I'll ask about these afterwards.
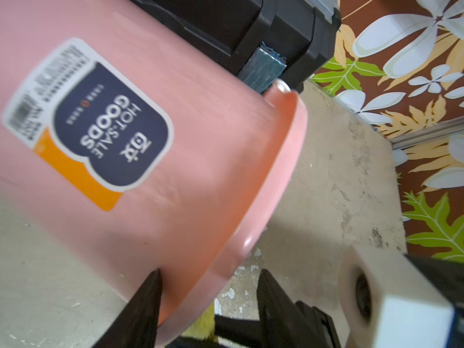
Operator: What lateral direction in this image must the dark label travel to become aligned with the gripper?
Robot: Right.
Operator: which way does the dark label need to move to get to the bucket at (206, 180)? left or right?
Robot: Right.
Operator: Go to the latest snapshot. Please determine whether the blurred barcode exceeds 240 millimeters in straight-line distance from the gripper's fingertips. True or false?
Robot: False.
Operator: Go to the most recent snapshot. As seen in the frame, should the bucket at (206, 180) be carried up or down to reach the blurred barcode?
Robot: Up.
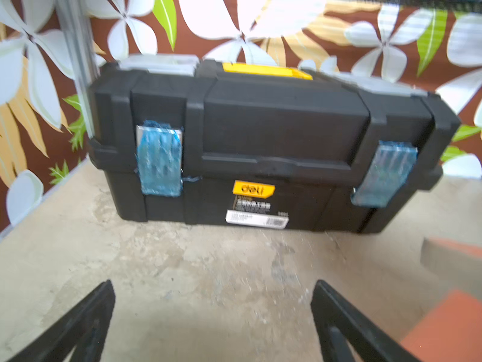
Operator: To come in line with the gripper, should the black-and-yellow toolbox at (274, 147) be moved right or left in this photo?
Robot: Left.
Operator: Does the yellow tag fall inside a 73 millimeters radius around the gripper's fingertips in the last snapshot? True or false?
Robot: False.
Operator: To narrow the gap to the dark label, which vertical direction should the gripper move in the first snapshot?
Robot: Up.
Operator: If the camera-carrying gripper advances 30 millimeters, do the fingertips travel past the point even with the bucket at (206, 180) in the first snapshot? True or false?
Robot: True.
